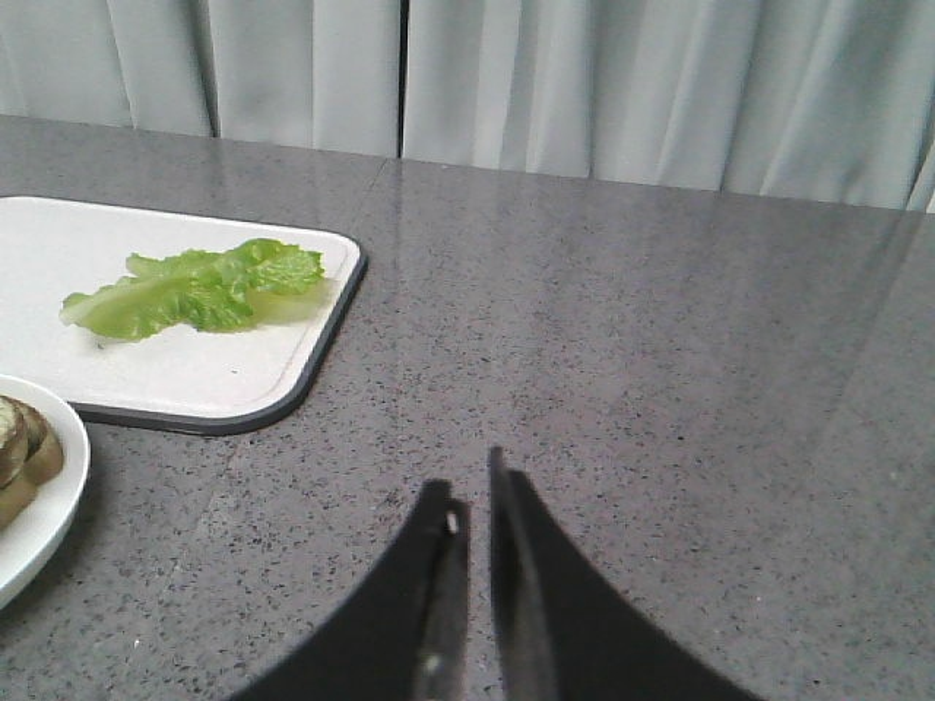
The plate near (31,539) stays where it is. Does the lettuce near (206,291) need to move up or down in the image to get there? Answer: Down.
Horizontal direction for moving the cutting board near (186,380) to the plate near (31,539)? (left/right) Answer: Left.
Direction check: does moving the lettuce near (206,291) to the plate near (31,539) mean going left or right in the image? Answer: Left.
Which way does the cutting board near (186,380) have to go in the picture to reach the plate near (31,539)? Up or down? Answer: Down.
